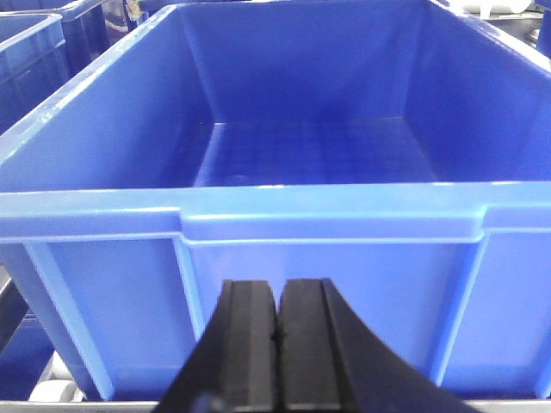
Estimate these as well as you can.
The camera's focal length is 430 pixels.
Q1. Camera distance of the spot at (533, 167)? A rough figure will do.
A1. 12 inches

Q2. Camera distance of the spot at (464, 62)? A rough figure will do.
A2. 17 inches

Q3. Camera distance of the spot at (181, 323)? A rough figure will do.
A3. 9 inches

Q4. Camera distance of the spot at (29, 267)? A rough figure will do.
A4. 8 inches

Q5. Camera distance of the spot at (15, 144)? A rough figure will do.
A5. 9 inches

